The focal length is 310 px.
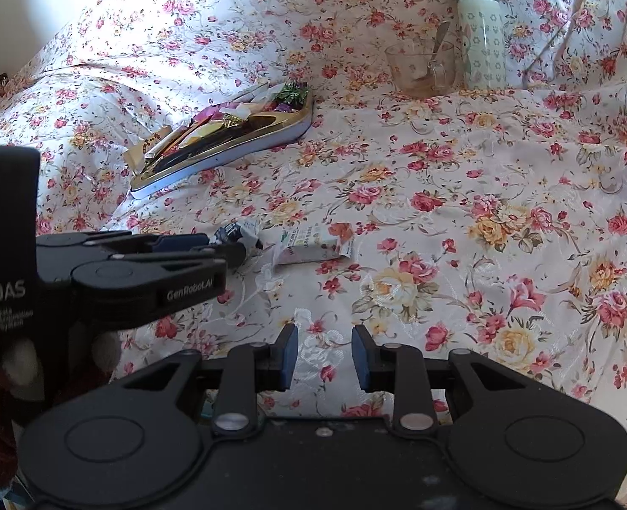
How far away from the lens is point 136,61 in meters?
0.44

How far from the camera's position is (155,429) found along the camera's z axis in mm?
49

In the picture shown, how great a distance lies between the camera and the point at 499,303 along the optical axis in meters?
0.16

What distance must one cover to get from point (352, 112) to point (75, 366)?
38.3 cm

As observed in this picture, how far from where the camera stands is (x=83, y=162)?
0.41 meters

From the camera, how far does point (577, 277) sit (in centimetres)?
14.6

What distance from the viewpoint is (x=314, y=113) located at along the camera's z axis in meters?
0.42

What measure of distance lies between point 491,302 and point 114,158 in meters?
0.59

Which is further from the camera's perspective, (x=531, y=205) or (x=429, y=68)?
(x=429, y=68)

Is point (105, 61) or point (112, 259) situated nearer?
point (112, 259)

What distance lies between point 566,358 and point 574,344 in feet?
0.03

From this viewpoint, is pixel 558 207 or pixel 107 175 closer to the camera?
pixel 558 207

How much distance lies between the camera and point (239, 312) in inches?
8.79

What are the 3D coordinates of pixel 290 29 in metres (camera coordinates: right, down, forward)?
(-0.040, -0.350, 0.398)

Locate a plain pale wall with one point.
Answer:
(18,23)

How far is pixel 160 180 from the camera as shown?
0.40m

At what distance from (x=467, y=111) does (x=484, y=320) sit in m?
0.27

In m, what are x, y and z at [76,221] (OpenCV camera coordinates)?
(-0.396, -0.055, 0.414)
